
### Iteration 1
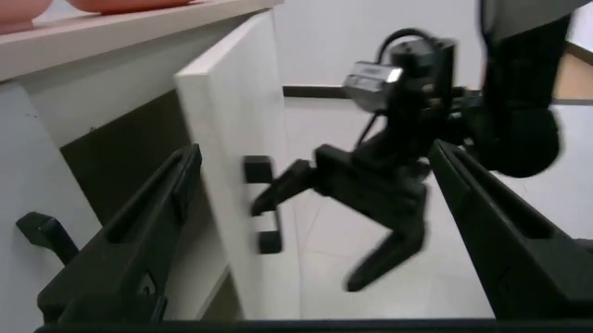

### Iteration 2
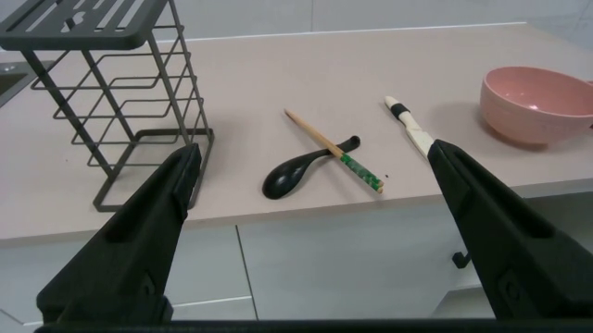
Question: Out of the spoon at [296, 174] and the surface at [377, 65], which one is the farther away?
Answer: The surface at [377, 65] is the more distant one.

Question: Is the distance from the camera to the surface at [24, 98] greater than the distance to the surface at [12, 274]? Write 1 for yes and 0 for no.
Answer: 1

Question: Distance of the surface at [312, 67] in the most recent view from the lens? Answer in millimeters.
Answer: About 646mm.

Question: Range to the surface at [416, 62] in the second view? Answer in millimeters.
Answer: 665mm, roughly.

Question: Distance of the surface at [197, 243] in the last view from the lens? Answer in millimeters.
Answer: Estimated at 385mm.

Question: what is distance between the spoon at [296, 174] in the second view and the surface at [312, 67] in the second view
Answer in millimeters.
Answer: Roughly 362mm in a straight line.

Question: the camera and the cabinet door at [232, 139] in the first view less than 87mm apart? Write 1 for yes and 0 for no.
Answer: 0

